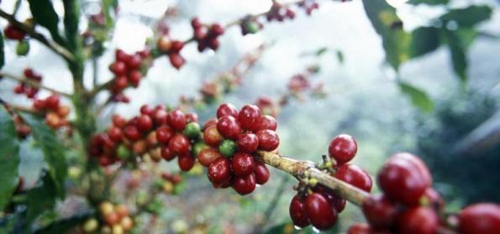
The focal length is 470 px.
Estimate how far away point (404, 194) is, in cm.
16.2
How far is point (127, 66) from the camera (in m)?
0.334
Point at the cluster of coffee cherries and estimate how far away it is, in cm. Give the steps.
Pixel: (148, 137)
Endpoints: (90, 144), (199, 131)
Size in pixels = √((199 - 90)² + (144 - 131)²) = 110 px
Real size ≈ 6.8 cm
Depth = focal length · real size / size in pixels = 470 · 6.8 / 110 = 29.1 cm
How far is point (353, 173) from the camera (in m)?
0.193
